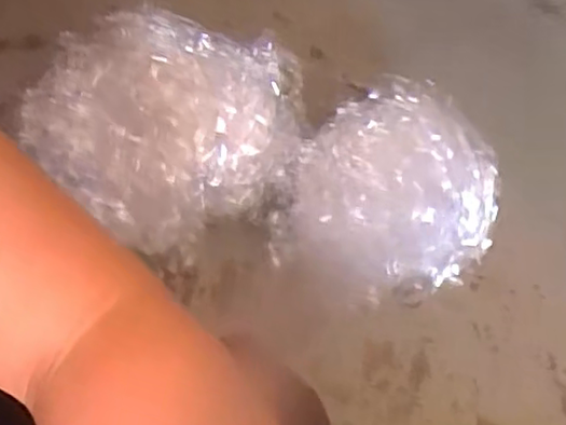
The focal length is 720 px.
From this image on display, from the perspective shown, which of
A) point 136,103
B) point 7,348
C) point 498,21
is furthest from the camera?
point 498,21

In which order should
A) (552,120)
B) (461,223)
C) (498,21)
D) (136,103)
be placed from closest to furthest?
1. (136,103)
2. (461,223)
3. (552,120)
4. (498,21)

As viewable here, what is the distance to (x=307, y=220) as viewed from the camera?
0.820 m

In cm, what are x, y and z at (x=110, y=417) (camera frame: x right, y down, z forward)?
(-6.5, 7.8, 27.1)

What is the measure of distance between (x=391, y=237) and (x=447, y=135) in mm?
127

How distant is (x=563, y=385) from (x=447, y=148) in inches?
12.45

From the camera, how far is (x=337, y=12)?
5.018ft

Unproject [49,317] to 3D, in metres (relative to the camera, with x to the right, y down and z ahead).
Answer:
(-0.088, 0.040, 0.268)

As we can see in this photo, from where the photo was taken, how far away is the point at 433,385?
0.848 meters

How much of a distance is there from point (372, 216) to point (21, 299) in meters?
0.557

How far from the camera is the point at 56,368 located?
0.276 metres

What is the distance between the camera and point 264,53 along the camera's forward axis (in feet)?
2.900

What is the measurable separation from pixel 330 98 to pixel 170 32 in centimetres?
25.6

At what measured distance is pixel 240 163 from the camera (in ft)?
2.806

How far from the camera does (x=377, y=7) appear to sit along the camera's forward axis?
1.477 meters

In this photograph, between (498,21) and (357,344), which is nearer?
(357,344)

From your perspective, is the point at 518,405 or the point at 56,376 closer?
the point at 56,376

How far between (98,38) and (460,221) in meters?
0.461

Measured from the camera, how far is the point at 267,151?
877 mm

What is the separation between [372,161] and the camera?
0.784m

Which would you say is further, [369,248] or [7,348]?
[369,248]

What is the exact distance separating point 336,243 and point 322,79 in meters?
0.292

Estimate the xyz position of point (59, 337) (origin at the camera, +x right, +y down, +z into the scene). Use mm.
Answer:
(-85, 48, 273)
